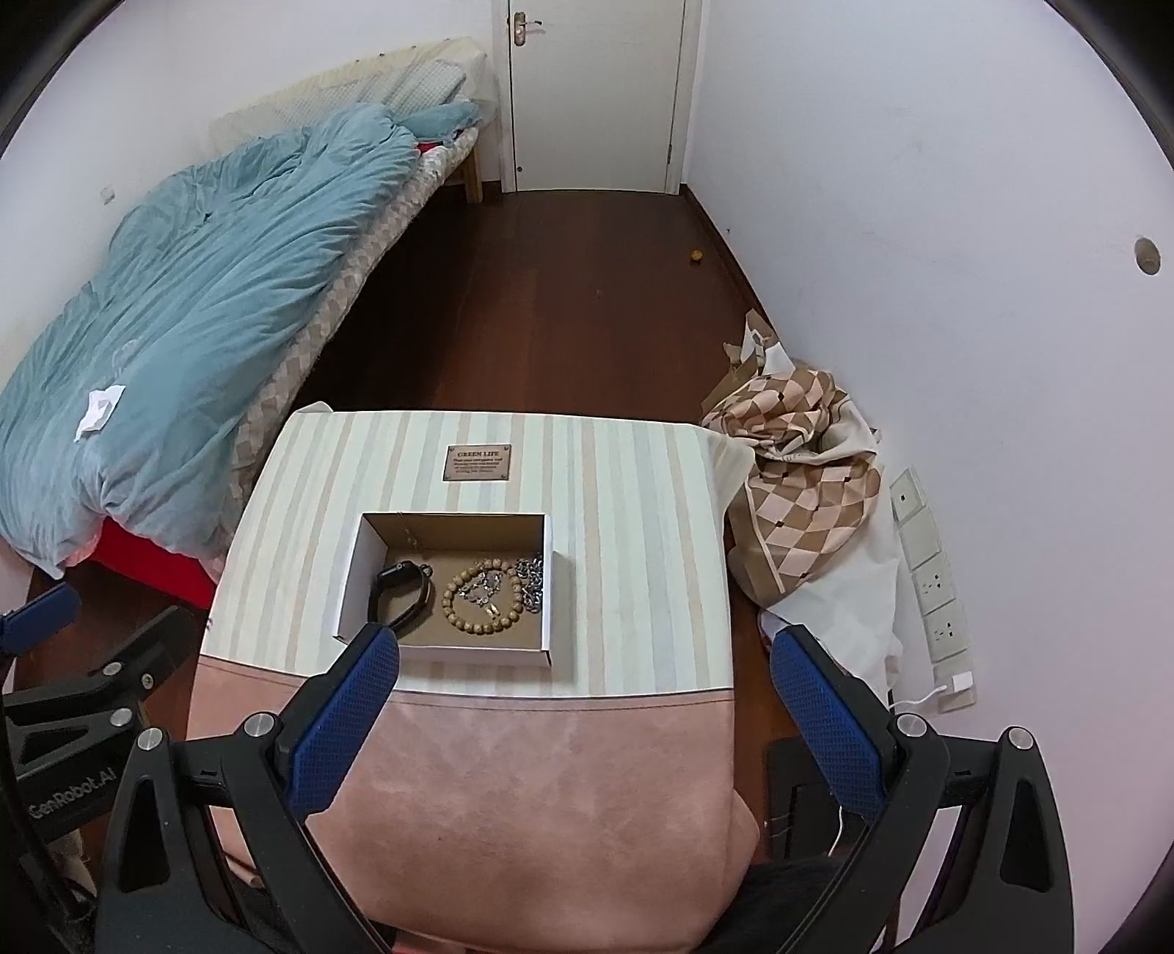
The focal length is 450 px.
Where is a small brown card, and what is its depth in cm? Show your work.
Position in the image: (467, 461)
Opposite edges: (445, 463), (509, 462)
Apparent span = sqrt((509 - 445)^2 + (463 - 462)^2) = 64 px
Actual span: about 7.4 cm
Distance from the camera = focal length * actual span / apparent span = 450 * 7.4 / 64 = 52.0 cm
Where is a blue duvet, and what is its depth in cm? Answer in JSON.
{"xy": [234, 253], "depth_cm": 58.7}
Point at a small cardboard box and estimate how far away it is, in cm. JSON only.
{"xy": [446, 541], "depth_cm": 42.3}
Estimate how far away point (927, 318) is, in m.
0.578
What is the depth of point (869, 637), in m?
0.615
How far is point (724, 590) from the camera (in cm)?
42.9
